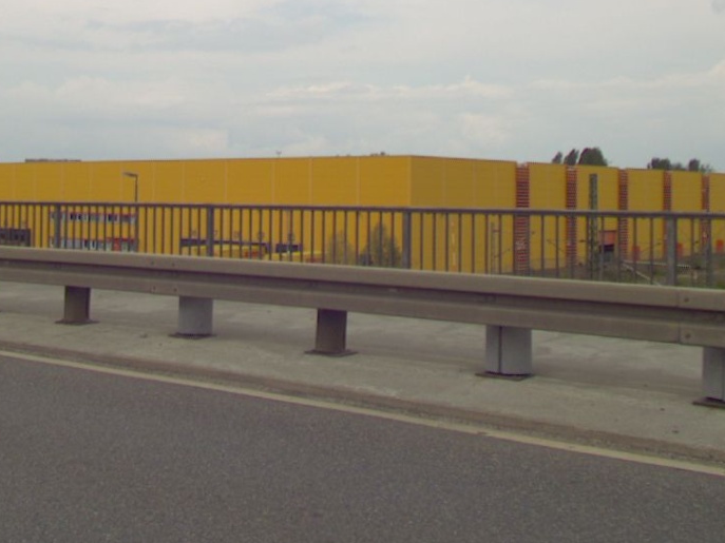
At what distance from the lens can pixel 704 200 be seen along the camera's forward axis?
895cm

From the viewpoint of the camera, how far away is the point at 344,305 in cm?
938

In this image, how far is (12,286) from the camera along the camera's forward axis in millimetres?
10387

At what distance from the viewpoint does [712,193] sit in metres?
8.92

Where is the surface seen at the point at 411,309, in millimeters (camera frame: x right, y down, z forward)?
(381, 299, 9225)

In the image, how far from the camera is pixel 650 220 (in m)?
9.39

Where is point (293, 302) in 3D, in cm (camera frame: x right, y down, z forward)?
(-62, 26, 935)

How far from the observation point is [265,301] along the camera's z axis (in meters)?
9.42

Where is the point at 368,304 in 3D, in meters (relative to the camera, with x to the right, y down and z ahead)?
(0.03, 0.27, 9.38)

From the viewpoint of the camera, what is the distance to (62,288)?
10.3 metres

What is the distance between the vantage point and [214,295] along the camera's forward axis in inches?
387

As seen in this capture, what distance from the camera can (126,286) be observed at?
1039 cm
